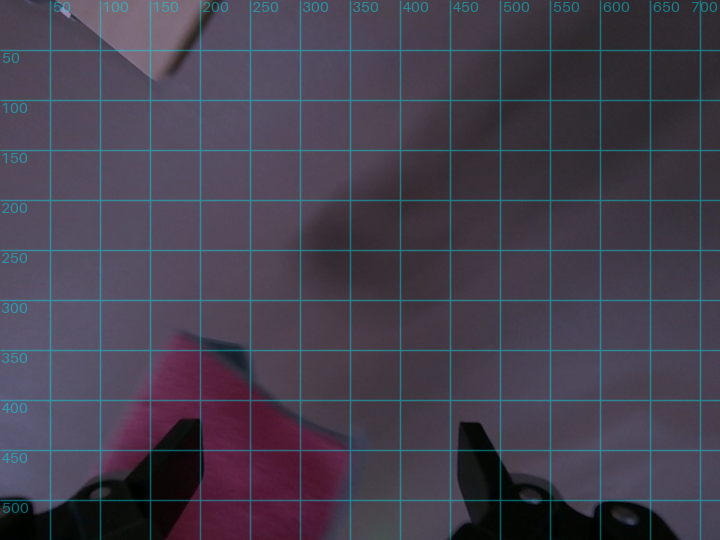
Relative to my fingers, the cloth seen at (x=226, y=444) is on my left.
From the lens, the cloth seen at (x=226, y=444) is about 0.166 meters away.
